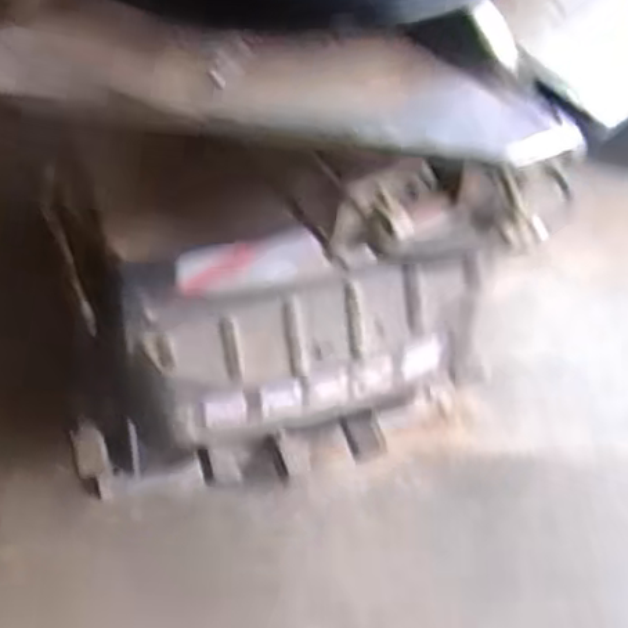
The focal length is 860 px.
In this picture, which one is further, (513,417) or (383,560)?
(513,417)

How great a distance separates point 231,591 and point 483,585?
29.4 cm

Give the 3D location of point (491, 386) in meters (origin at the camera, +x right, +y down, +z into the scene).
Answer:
(0.229, 0.095, 1.262)

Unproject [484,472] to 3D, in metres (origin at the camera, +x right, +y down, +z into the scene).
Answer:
(0.205, 0.198, 1.186)

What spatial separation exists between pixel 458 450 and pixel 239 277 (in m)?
0.519

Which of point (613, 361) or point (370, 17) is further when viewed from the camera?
point (613, 361)

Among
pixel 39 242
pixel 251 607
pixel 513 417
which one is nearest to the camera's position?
pixel 251 607

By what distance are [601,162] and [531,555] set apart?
1.953 ft

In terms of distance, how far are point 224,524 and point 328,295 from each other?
15.48 inches

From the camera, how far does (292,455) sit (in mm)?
1137

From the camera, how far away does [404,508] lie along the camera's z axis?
112.6 cm

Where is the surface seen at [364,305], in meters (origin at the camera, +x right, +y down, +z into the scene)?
(0.044, -0.011, 0.887)

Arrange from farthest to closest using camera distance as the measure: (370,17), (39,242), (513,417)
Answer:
(39,242), (513,417), (370,17)

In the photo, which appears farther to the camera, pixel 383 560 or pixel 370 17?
pixel 383 560

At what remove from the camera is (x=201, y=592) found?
1.061 m

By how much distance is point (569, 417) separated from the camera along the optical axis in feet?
4.175

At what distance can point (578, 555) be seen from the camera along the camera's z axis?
1.165 meters

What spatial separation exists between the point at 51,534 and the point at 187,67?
2.273ft

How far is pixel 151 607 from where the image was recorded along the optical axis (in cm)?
104.3

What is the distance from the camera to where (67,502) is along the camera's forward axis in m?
1.078

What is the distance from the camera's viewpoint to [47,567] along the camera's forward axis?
104.3 centimetres

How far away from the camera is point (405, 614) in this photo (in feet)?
3.536

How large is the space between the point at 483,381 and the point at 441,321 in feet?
1.088
